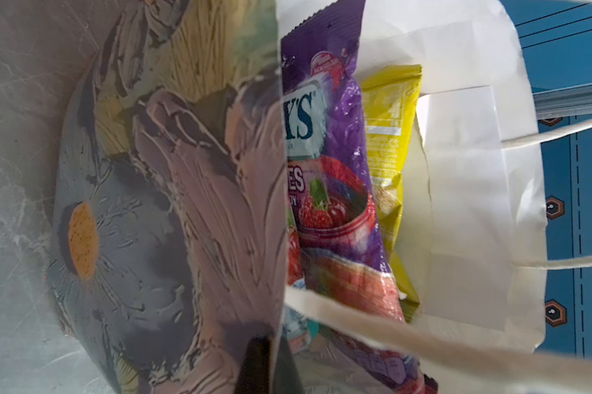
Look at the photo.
From the wrist camera view, how far is the yellow packet from the fingertips? Reply in plain English.
Answer:
Something like 182 millimeters.
